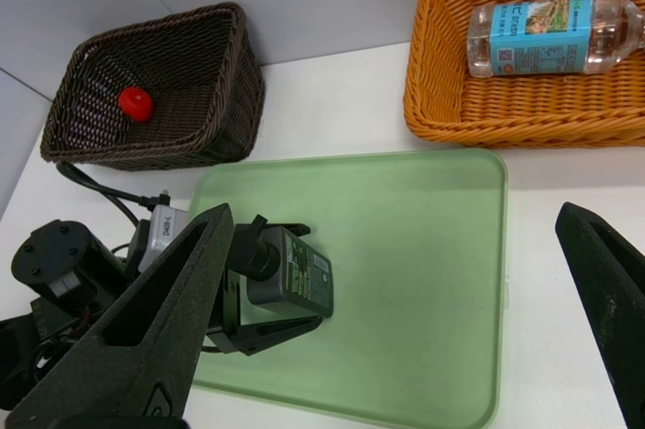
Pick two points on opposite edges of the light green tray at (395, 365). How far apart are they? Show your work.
Real size ≈ 27.2 cm
Opposite edges: (341, 416), (349, 156)
Apparent size = √((349 − 341)² + (416 − 156)²) = 260 px
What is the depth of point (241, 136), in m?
0.518
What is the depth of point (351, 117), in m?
0.513
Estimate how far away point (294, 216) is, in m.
0.488
